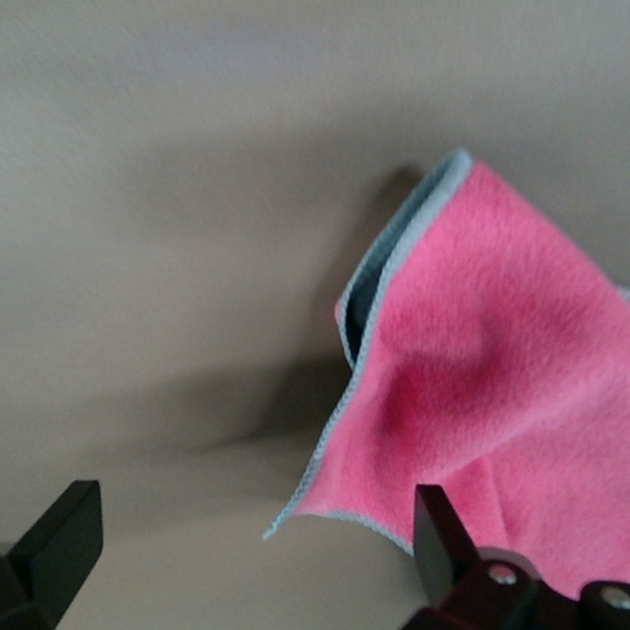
Give the pixel coordinates of the soft pink cloth towel.
Answer:
(515, 396)
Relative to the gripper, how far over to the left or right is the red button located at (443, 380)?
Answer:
not in this picture
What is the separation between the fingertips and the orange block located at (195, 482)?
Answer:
not in frame
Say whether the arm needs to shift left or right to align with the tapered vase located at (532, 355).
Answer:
no tapered vase visible
